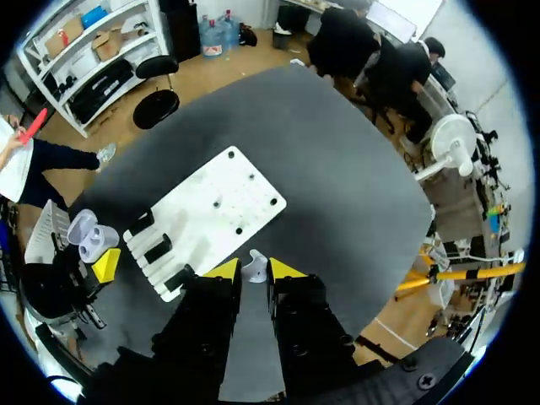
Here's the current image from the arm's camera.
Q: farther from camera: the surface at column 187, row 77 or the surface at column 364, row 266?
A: The surface at column 187, row 77
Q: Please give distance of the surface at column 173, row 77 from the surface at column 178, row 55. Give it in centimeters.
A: 34.1 cm
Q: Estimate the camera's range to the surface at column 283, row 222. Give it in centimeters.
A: 31.9 cm
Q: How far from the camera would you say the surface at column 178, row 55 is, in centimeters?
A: 137.5 cm
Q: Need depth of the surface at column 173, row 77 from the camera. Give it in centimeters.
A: 139.6 cm
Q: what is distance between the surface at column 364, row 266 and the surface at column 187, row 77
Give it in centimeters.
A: 197.9 cm
